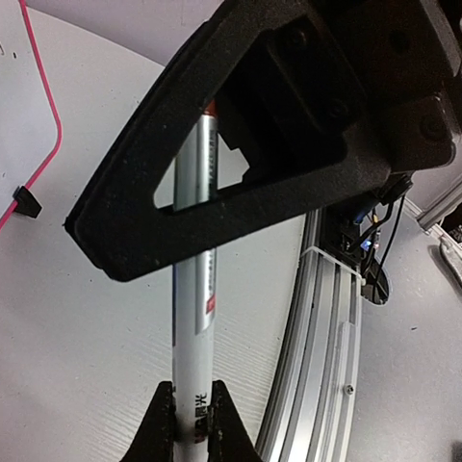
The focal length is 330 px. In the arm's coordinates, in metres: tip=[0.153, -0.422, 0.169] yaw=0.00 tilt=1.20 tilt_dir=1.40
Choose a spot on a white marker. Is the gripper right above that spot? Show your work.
White marker: pixel (194, 319)
Going straight down, the gripper lands at: (109, 428)
Error right in the picture: about -0.014 m (measured parallel to the ground, though from here the point appears right of the landing spot)
Error up in the picture: about 0.008 m
Picture right, in the arm's axes = (cos(yaw), sin(yaw)) = (cos(0.00), sin(0.00)) = (1.000, 0.000)
Picture up, in the arm's axes = (-sin(yaw), cos(yaw)) = (0.000, 1.000)
Move = error right * picture right + error up * picture up = -0.014 * (1.000, 0.000) + 0.008 * (0.000, 1.000) = (-0.014, 0.008) m
Target = tip + move = (0.153, -0.422) + (-0.014, 0.008) = (0.139, -0.414) m
Length of the move = sqrt((-0.014)^2 + 0.008^2) = 0.016 m
Lined up (within 0.02 m)? 0.016 < 0.02, so yes
